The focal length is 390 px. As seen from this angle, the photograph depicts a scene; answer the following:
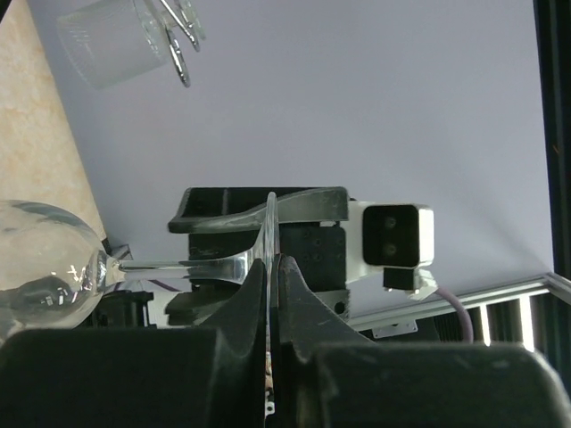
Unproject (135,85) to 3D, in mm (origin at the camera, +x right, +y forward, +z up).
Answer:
(-311, 784, 266)

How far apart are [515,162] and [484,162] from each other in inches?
2.53

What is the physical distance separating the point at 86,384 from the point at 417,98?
850 mm

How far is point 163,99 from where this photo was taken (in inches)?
31.17

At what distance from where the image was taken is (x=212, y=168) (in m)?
0.827

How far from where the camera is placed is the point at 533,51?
2.521 ft

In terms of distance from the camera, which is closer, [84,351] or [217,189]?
[84,351]

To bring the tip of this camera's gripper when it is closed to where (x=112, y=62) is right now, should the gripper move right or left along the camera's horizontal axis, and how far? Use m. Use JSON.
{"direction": "left", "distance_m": 0.152}

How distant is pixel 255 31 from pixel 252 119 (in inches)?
6.68

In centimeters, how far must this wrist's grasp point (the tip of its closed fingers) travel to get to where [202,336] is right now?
11.4

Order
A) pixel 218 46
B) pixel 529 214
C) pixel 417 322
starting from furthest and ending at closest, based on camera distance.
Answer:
1. pixel 417 322
2. pixel 529 214
3. pixel 218 46

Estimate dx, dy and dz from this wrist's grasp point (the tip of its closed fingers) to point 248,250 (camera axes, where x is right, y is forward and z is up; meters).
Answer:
(-0.019, 0.085, -0.003)

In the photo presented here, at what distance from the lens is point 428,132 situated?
80.8cm

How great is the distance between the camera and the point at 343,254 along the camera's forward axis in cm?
25.2

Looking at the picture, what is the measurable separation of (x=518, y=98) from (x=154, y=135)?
755mm

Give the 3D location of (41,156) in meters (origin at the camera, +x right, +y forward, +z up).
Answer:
(-0.407, 0.626, 0.096)

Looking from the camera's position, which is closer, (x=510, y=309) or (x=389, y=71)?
(x=389, y=71)

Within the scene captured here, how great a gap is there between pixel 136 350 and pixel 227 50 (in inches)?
32.21

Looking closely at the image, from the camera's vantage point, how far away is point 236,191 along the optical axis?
243mm

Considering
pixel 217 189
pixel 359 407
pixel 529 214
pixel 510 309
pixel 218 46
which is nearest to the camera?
pixel 359 407

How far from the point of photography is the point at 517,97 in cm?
79.0

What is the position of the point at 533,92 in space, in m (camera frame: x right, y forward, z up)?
(0.503, 0.787, 0.247)

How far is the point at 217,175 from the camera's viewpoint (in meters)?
0.830

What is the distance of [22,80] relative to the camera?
2.036 ft

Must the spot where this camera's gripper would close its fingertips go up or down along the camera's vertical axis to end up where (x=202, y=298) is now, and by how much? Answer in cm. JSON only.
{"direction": "down", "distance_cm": 2.2}

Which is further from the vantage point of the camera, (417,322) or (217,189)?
(417,322)

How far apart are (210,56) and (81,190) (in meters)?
0.366
